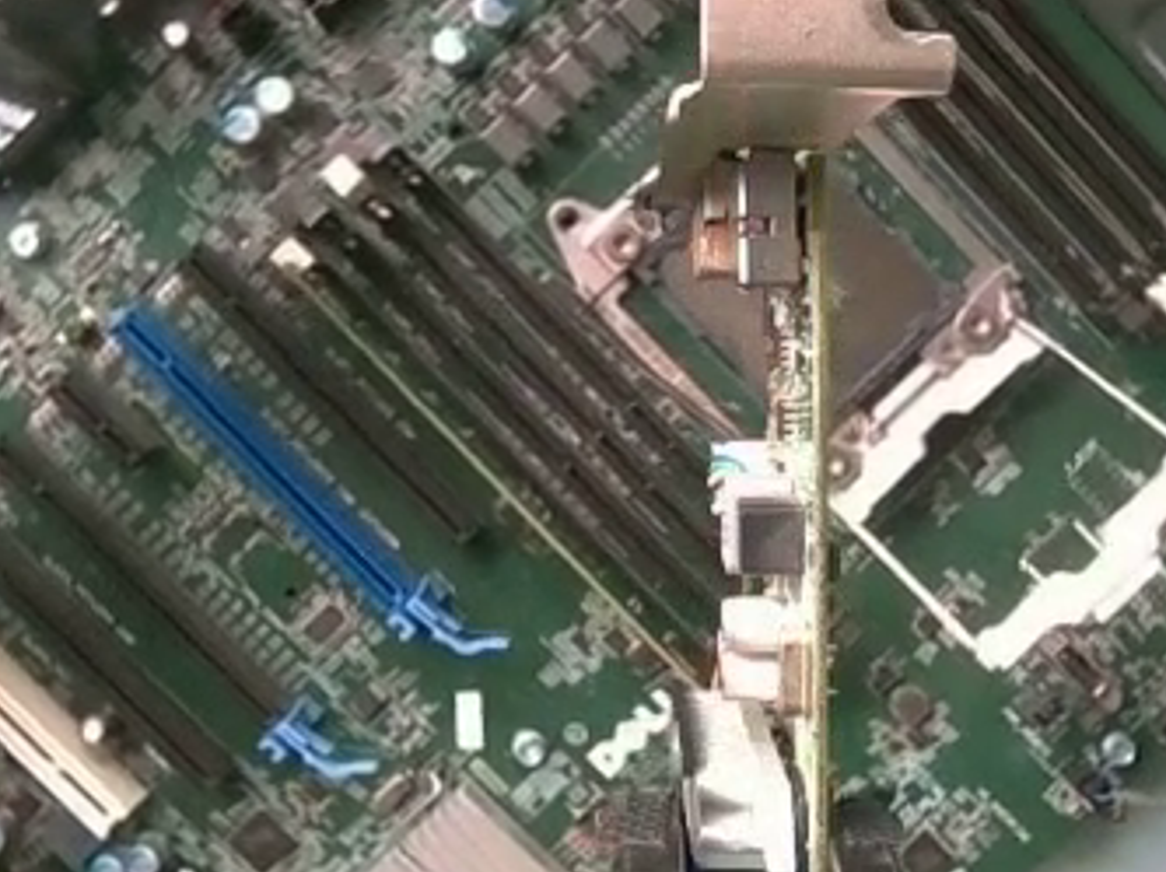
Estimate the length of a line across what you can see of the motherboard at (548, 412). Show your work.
Physical span ≈ 28.8 cm
Edges: (133, 31), (1039, 862)
Span in pixels = √((1039 − 133)² + (862 − 31)²) = 1229 px
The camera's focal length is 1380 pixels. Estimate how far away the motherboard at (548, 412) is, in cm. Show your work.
Distance = focal length × physical span ÷ span in pixels = 1380 × 28.8 ÷ 1229 = 32.3 cm
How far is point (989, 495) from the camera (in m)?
0.33
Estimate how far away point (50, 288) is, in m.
0.32
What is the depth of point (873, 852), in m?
0.14
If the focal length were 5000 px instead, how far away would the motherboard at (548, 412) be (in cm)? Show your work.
Distance = focal length × physical span ÷ span in pixels = 5000 × 28.8 ÷ 1229 = 117.2 cm
